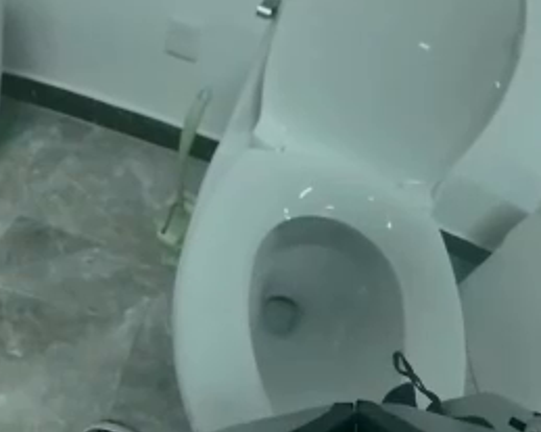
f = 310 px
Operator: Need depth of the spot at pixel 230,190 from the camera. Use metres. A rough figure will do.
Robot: 0.39 m.
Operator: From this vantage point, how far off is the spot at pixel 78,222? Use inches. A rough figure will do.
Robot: 30 in.
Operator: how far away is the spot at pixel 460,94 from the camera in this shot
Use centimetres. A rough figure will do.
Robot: 41 cm.
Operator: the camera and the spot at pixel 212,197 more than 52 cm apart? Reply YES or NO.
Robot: NO.
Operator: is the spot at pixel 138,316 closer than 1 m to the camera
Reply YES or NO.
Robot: YES.
